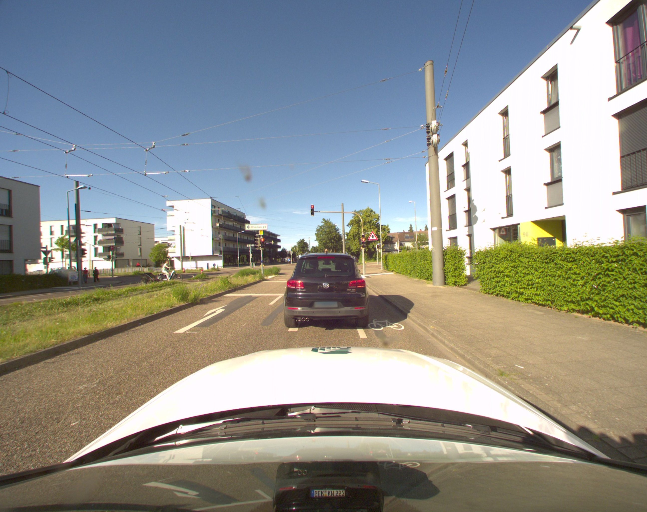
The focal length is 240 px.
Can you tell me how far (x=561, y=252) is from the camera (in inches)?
214

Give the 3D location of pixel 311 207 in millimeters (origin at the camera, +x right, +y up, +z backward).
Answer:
(-1353, 3751, -19488)

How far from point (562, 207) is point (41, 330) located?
15281 millimetres

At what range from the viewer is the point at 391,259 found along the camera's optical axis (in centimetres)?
1994

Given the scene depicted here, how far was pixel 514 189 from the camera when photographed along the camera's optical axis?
11151 millimetres

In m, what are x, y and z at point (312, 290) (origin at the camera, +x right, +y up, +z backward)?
(-0.31, -0.69, -4.80)

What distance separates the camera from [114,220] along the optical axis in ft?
194

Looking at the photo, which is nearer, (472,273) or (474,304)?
(474,304)

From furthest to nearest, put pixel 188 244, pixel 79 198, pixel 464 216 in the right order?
pixel 188 244 > pixel 79 198 > pixel 464 216

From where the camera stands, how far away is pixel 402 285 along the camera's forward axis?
1147cm

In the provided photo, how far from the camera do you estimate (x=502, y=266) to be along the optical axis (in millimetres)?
7251

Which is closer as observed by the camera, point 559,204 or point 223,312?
point 223,312

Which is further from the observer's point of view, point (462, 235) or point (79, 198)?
point (79, 198)

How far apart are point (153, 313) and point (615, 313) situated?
10201 millimetres

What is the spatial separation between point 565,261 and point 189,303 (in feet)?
33.4

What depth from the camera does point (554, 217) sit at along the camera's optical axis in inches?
382

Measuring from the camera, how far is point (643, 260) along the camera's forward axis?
13.3 ft

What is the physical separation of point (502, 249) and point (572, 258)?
6.85 ft

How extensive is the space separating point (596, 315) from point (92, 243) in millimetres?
83240

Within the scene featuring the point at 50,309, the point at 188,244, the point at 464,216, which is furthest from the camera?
the point at 188,244

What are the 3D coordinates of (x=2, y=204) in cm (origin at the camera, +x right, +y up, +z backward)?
(-2654, 407, -1976)

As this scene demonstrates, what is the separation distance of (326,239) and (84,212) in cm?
4839

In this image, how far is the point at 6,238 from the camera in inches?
784
